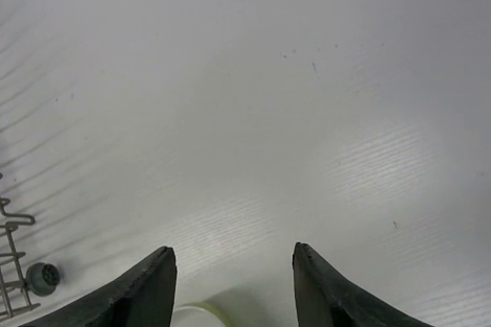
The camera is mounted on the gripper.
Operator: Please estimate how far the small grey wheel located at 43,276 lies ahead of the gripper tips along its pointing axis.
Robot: 12.9 cm
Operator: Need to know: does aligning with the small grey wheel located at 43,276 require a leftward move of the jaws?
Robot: Yes
